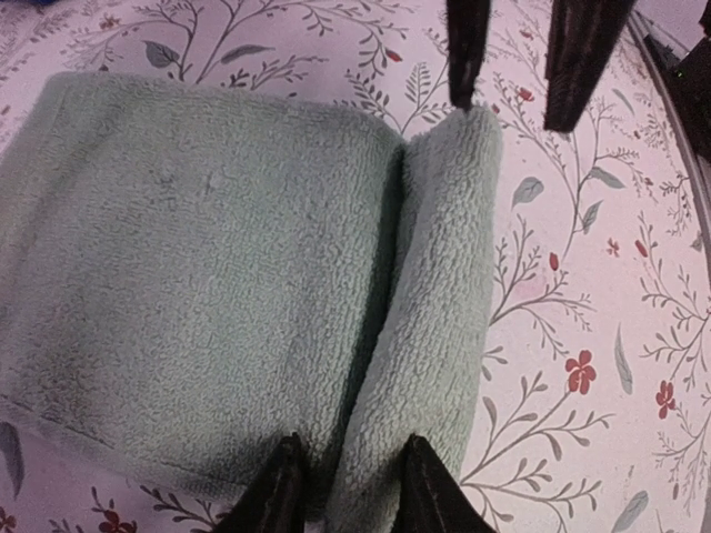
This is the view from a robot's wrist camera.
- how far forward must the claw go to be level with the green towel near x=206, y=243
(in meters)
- 0.037 m
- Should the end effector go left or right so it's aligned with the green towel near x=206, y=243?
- left
